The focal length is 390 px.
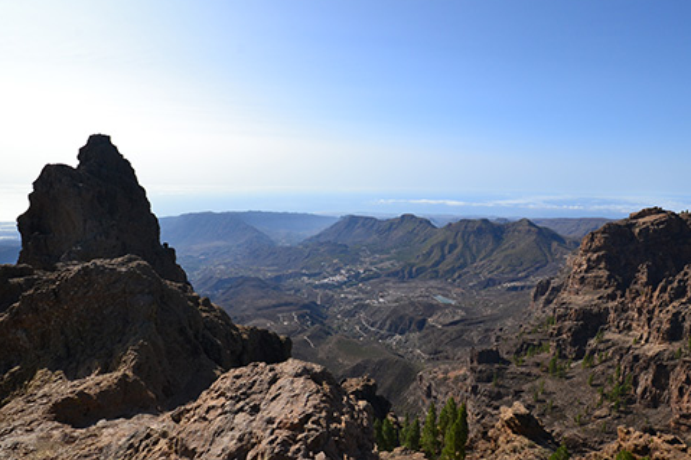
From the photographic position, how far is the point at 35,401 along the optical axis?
22405 mm

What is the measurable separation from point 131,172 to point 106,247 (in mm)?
24749

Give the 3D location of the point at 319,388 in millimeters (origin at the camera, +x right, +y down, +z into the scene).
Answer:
(-996, 6398, 15506)

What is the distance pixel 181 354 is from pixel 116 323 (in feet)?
17.5

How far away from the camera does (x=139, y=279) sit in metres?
33.4

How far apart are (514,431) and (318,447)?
2028 inches

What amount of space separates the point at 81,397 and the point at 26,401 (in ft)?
11.2

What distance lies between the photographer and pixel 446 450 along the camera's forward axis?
49977 millimetres

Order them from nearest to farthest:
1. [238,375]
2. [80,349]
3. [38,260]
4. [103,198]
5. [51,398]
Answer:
[238,375] → [51,398] → [80,349] → [38,260] → [103,198]

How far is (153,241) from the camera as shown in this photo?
66.7m

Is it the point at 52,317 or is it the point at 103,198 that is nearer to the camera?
the point at 52,317

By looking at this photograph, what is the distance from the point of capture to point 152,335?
2966 cm

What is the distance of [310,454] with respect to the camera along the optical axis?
41.7ft

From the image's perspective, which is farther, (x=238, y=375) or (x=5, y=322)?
(x=5, y=322)

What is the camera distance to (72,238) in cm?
5685

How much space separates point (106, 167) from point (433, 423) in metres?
71.2

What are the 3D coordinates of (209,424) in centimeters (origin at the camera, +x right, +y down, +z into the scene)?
(-504, 734, 1472)

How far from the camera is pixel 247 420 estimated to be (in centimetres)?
1440

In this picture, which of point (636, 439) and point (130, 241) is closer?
point (636, 439)

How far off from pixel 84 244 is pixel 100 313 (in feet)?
95.7

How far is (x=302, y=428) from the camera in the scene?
13.5 meters

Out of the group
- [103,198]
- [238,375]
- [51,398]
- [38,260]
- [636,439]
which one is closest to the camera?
[238,375]

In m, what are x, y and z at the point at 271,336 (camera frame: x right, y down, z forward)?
(-11.23, 16.68, 60.44)
